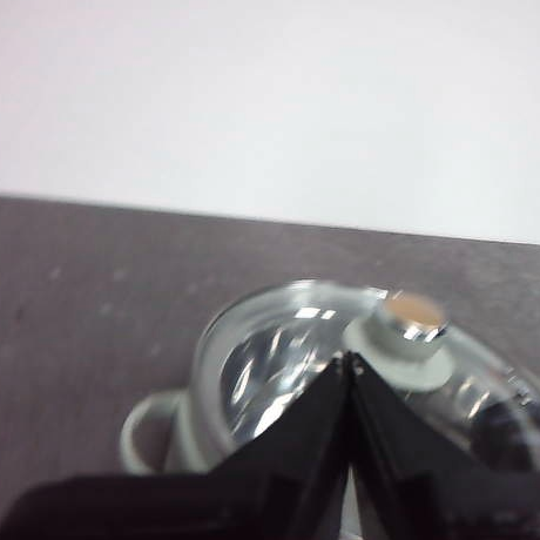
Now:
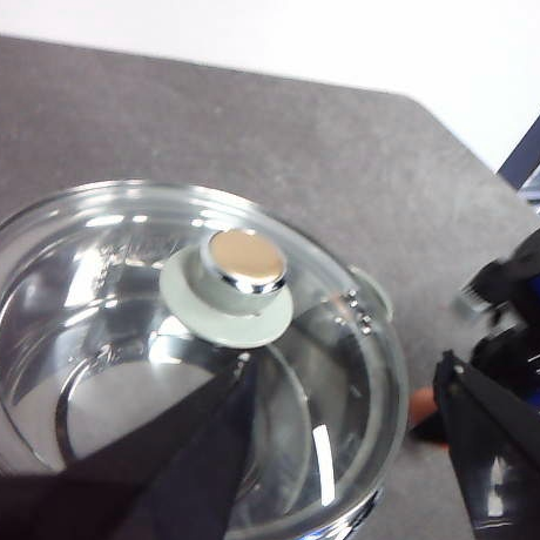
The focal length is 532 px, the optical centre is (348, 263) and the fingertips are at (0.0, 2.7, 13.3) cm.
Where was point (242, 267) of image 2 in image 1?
[408, 318]
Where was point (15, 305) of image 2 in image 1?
[237, 368]
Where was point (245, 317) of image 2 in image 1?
[414, 364]
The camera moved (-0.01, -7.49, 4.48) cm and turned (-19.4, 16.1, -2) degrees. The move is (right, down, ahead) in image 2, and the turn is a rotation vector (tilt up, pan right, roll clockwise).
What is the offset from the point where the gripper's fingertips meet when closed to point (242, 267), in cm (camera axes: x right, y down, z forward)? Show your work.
Same point in image 1: (408, 318)
Lens distortion: small
Without the rotation = (408, 318) rotated by (19.4, -16.1, 2) degrees = (257, 133)
Parallax in y = 133 - 267 = -134 px
Pixels from centre = 133 - 263 = -130 px
Depth = (focal length × move down - pixels from centre × move ahead) / parallax = (532 × (-7.49) - (-130) × 4.48) / (-134) = (-3984.68 - (-582.4)) / (-134) = -3402.28 / (-134) = 25.4 cm
Right of the camera = (x - centre x) × depth / focal length = (242 - 348) × 25.4 / 532 = -5.1 cm
Down from the camera = (y - centre y) × depth / focal length = (267 - 263) × 25.4 / 532 = 0.2 cm
From the fingertips = (right, down, depth) - fingertips = (-5.1, 0.2, 25.4) - (0.0, 2.7, 13.3) = (-5.1, -2.5, 12.1) cm
Would the fingertips close on that exact spot? no
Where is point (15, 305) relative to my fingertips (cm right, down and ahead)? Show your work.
Same point in image 1: (237, 368)
Lens distortion: small
Without the rotation = (237, 368) rotated by (19.4, -16.1, 2) degrees = (66, 179)
Parallax in y = 179 - 305 = -126 px
Pixels from centre = 179 - 263 = -84 px
Depth = (focal length × move down - pixels from centre × move ahead) / parallax = (532 × (-7.49) - (-84) × 4.48) / (-126) = (-3984.68 - (-376.32)) / (-126) = -3608.36 / (-126) = 28.6 cm
Right of the camera ≈ -17.7 cm
Down from the camera ≈ 2.3 cm
From the fingertips = (right, down, depth) - fingertips = (-17.7, 2.3, 28.6) - (0.0, 2.7, 13.3) = (-17.7, -0.4, 15.3) cm
Would the fingertips close on that exact spot? no
